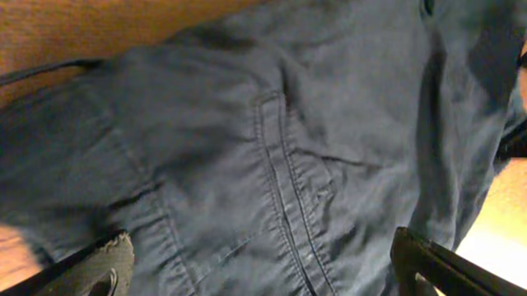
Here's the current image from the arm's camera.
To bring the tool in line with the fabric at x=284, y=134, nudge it right.
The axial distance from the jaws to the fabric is 80 millimetres.
